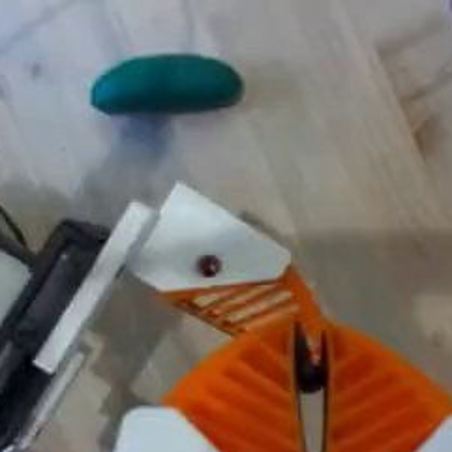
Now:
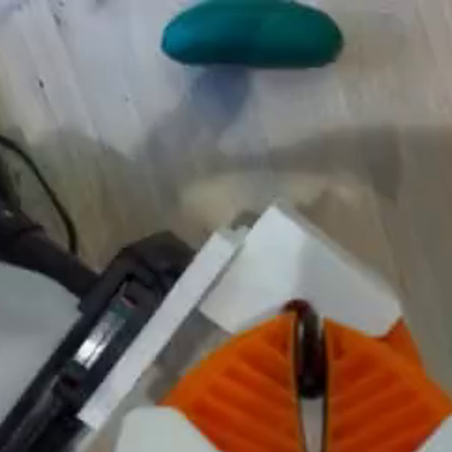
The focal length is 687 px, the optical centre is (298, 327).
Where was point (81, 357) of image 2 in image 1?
[33, 312]
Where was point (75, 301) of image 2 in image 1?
[25, 267]
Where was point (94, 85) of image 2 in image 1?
[35, 140]
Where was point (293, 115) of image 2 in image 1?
[208, 149]
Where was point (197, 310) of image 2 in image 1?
[126, 267]
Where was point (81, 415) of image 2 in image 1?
[37, 361]
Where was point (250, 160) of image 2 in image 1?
hidden
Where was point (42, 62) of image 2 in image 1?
out of view
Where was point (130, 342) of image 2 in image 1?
[73, 294]
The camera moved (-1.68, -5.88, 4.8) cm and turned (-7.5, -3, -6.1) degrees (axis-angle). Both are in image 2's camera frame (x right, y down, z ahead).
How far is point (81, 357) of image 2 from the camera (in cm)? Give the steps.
Match in image 1: (33, 312)
Lens distortion: small
Corrected for the turn = (33, 312) rotated by (7.5, 3, 6.1) degrees = (78, 196)
Shift in y = 196 − 357 = -161 px
Pixels from centre = 196 − 327 = -131 px
Depth = (focal length × move down − pixels from centre × move ahead) / shift = (687 × (-5.88) − (-131) × 4.8) / (-161) = (-4039.56 − (-628.8)) / (-161) = -3410.76 / (-161) = 21.2 cm
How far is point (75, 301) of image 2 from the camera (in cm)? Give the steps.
Match in image 1: (25, 267)
Lens distortion: small
Corrected for the turn = (25, 267) rotated by (7.5, 3, 6.1) degrees = (73, 150)
Shift in y = 150 − 301 = -151 px
Pixels from centre = 150 − 327 = -177 px
Depth = (focal length × move down − pixels from centre × move ahead) / shift = (687 × (-5.88) − (-177) × 4.8) / (-151) = (-4039.56 − (-849.6)) / (-151) = -3189.96 / (-151) = 21.1 cm
